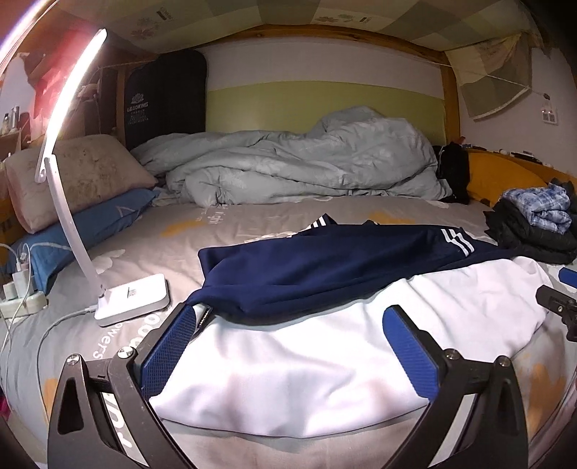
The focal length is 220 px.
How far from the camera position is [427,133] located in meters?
1.02

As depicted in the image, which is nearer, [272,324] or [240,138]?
[272,324]

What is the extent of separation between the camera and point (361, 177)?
719mm

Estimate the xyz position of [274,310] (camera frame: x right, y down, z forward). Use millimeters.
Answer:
(-13, 75, 228)

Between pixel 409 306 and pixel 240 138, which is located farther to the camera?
pixel 240 138

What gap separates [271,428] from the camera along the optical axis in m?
0.12

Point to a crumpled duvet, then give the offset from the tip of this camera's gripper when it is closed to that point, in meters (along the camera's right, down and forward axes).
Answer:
(307, 162), offset (0.072, -0.311, 0.625)

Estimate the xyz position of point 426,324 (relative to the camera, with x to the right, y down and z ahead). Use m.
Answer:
(0.157, 0.094, 0.200)

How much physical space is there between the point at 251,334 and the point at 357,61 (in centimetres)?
132.6

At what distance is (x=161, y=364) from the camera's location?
0.225 feet

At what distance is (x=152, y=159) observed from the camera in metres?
0.77

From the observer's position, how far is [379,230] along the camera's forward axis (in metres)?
0.43

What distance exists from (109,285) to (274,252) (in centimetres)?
32.2

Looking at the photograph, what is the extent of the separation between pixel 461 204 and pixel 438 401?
0.90 m

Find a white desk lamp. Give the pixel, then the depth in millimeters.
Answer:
[133,296], 263 millimeters

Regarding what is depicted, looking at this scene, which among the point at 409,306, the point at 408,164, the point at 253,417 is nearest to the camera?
the point at 253,417

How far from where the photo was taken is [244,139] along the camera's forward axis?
82.5 cm

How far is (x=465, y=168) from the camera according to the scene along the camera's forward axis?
760 millimetres

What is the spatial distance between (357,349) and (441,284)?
161 millimetres

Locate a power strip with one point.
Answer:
(22, 303)
